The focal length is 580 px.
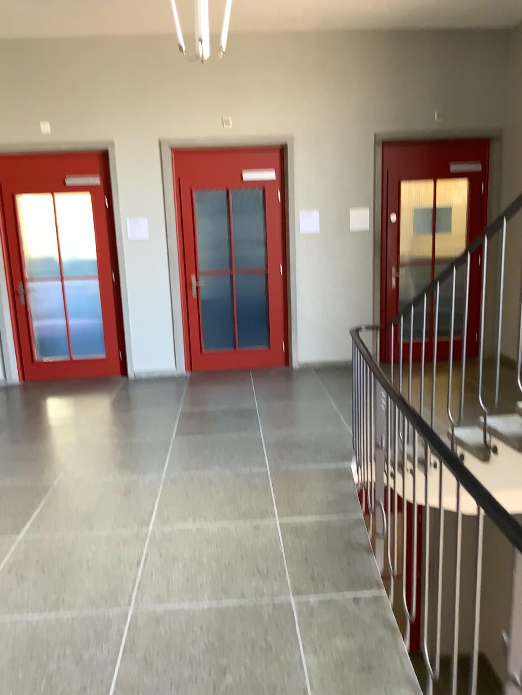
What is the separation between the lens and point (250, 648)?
2203 millimetres

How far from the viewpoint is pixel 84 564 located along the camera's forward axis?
9.13 feet

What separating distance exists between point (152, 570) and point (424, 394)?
174 cm

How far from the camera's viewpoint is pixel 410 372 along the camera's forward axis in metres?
3.47

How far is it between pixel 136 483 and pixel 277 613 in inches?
61.0

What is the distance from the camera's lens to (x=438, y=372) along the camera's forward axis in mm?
3164

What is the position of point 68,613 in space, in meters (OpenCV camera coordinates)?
(-0.81, 1.15, 2.44)

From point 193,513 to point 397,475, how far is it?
1390 mm

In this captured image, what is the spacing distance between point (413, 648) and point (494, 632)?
81 cm

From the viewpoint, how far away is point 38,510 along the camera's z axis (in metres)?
3.34

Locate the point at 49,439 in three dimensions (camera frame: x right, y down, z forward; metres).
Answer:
(-1.64, 0.78, 4.49)

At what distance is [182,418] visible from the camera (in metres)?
4.93

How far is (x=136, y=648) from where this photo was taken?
2.22 metres

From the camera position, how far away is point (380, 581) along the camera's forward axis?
2.51m

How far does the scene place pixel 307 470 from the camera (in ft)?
12.6

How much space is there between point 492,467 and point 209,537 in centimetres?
145

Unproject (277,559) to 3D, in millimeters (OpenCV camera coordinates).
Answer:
(84, 1060, 2793)

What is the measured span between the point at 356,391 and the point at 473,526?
2.14 metres
